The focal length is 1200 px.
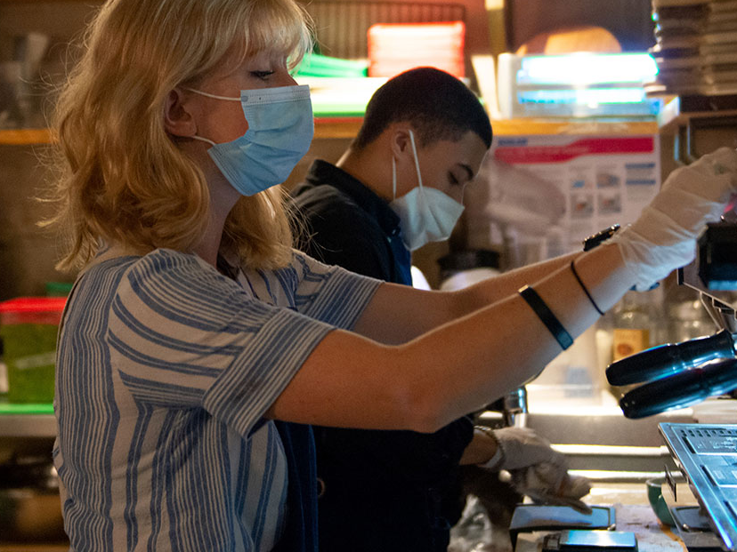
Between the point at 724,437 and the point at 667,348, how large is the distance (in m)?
0.58

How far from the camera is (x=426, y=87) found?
8.73ft

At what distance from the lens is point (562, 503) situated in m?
2.54

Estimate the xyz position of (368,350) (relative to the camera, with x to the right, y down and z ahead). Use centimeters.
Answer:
(0, 8, 129)

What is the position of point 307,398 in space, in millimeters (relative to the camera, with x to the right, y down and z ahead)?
(-64, 130, 1276)

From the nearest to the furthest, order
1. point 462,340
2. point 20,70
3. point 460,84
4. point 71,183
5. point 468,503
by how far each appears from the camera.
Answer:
point 462,340 → point 71,183 → point 460,84 → point 468,503 → point 20,70

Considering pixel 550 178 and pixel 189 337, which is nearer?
pixel 189 337

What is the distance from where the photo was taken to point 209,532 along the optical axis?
4.68 feet

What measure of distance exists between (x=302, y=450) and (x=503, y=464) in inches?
41.5

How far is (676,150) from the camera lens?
365 centimetres

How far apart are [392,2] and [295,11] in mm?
2594

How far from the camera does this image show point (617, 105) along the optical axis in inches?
150

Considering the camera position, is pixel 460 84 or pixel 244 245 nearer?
pixel 244 245

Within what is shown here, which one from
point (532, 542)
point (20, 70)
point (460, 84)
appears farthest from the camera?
point (20, 70)

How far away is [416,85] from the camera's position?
2663 millimetres

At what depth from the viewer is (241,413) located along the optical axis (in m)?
1.28

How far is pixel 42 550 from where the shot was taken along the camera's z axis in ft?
12.7

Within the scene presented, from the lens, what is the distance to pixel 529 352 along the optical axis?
130 cm

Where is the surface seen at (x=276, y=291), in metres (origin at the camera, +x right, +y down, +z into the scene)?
(-0.13, 0.02, 1.76)

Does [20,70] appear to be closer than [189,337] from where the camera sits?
No

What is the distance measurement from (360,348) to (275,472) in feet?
1.07

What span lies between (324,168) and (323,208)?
17 cm

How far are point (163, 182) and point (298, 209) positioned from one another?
35.5 inches
